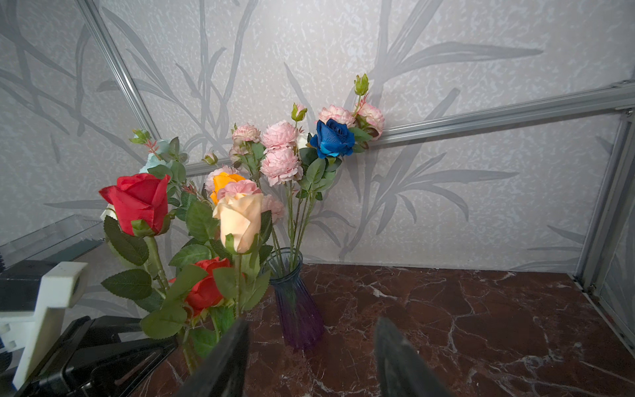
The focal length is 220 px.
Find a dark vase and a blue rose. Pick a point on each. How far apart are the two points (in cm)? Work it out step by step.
Dark vase: pixel (301, 319), depth ≈ 51.2 cm
Blue rose: pixel (333, 139), depth ≈ 35.5 cm
Gap in the image plane ≈ 34.9 cm
Depth gap = 51.2 − 35.5 = 15.7 cm
Distance = √(gap in the image plane² + depth gap²) = √(34.9² + 15.7²) = 38.3 cm
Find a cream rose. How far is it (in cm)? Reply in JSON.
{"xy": [236, 211], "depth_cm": 25.4}
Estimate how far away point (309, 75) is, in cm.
56.4
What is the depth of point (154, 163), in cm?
43.1
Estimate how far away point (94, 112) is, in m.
0.68
